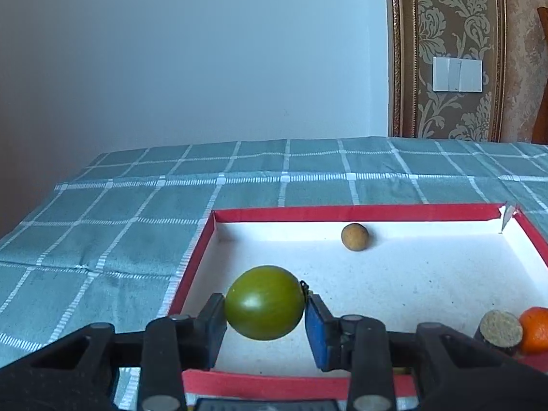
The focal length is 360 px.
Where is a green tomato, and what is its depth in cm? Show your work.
Position in the image: (265, 301)
Edges: (264, 266), (264, 340)
Span in pixels = 340 − 266 = 74 px
Physical span ≈ 2.9 cm
Depth = focal length × physical span / span in pixels = 360 × 2.9 / 74 = 14.1 cm
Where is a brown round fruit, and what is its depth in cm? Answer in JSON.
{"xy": [354, 233], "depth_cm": 31.9}
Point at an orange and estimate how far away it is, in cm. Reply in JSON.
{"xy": [544, 327], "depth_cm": 17.8}
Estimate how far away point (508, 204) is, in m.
0.319
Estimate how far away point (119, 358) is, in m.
0.088
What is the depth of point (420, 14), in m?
0.699
